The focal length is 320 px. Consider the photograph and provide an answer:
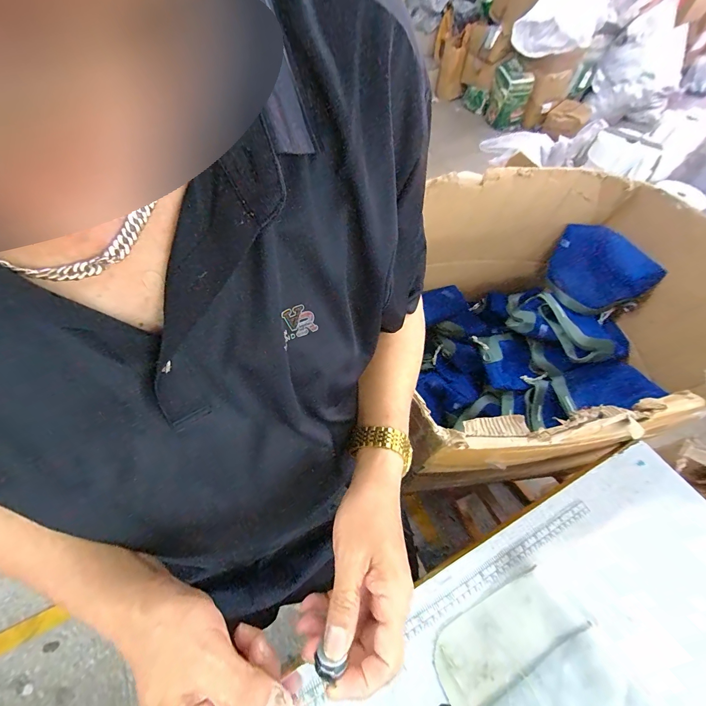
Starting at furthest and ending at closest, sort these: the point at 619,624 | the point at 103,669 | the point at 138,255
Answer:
the point at 103,669 > the point at 619,624 > the point at 138,255

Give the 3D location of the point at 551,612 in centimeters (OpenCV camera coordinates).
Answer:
(25.4, 33.2, 40.4)

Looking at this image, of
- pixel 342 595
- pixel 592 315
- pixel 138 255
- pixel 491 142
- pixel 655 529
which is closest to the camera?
pixel 138 255

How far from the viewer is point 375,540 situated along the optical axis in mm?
239

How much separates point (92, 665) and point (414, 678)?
1118 millimetres

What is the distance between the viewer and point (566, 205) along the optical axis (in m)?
0.793

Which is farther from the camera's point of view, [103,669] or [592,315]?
[103,669]

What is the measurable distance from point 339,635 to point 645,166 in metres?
2.013

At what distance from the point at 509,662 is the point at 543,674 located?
0.037m

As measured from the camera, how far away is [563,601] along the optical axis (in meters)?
0.412

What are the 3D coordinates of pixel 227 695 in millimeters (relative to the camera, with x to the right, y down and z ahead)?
(-71, 195, 181)

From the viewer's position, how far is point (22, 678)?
35.65 inches

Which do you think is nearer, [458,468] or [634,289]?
[458,468]

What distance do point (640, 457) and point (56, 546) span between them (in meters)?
0.757

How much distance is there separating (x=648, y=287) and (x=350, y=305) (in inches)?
32.31

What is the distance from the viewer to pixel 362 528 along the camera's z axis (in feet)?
0.804

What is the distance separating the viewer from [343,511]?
0.261 meters

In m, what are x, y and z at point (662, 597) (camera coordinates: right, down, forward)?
(0.418, 0.330, 0.428)

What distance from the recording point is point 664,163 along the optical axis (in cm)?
154.2

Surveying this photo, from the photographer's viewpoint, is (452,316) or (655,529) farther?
(452,316)

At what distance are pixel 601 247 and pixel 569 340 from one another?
0.783 feet

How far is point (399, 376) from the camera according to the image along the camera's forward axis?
1.088 feet

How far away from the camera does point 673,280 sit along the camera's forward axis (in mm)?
714
